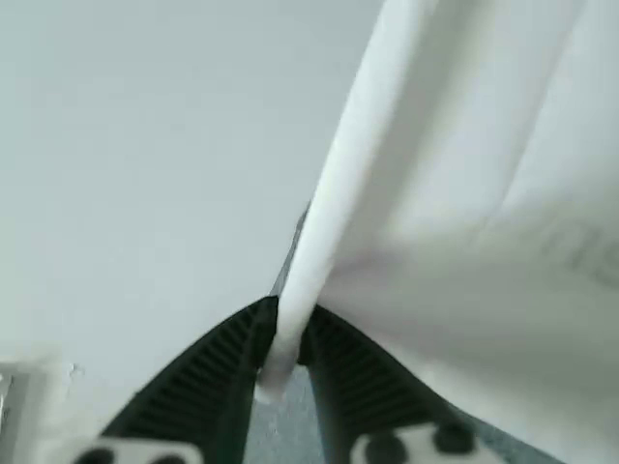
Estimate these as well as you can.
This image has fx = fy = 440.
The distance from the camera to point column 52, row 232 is 427 mm.
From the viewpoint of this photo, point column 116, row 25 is 361 mm away.
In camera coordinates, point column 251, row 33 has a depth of 394 mm.
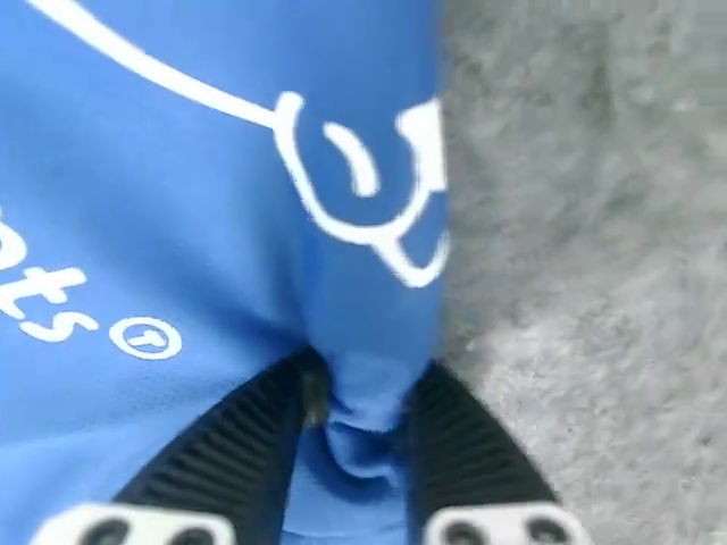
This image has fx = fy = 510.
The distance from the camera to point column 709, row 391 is 125 mm.
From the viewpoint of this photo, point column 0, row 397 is 123 mm away.
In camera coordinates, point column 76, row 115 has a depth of 84 mm.
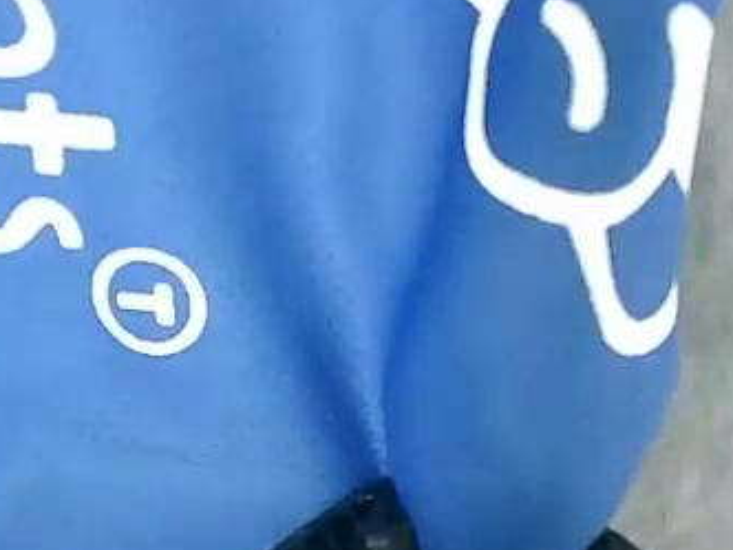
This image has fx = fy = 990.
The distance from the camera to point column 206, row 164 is 135 mm.
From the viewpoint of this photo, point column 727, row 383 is 176 mm away.
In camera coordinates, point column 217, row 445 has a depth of 142 mm.
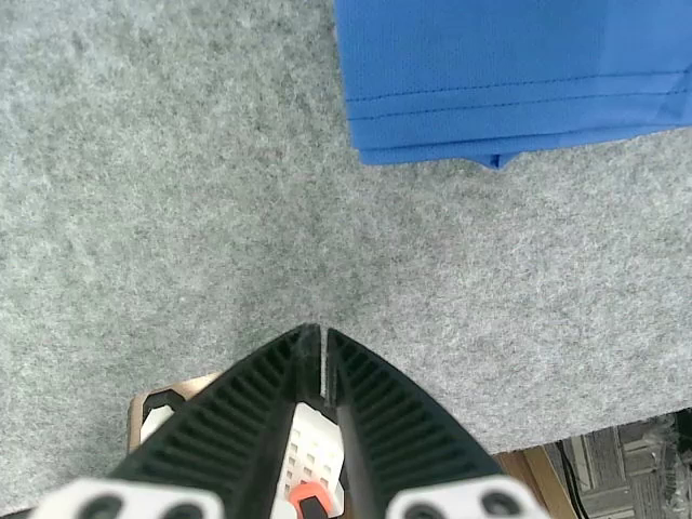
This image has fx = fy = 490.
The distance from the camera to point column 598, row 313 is 231 mm.
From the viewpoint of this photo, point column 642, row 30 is 160 mm away.
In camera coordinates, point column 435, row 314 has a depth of 230 mm.
